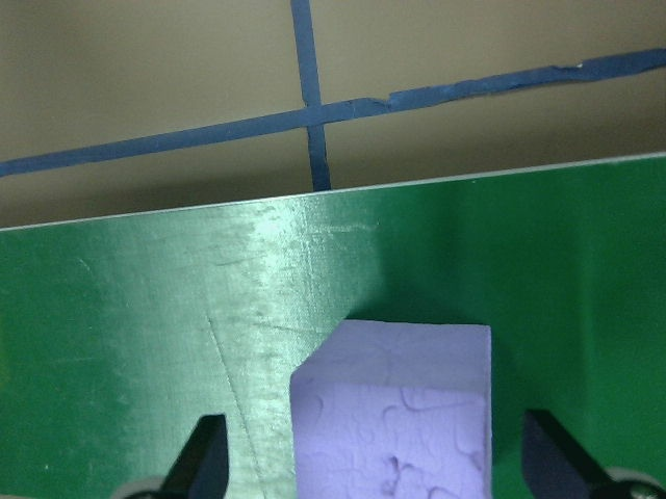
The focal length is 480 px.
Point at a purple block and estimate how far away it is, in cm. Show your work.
Pixel: (395, 416)
Edge pixels: (290, 409), (491, 409)
Span in the image = 491 - 290 = 201 px
Real span: about 5.7 cm
Distance = focal length * real span / span in the image = 480 * 5.7 / 201 = 13.6 cm
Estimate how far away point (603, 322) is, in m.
0.171
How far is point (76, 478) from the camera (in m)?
0.247
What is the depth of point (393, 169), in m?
0.250
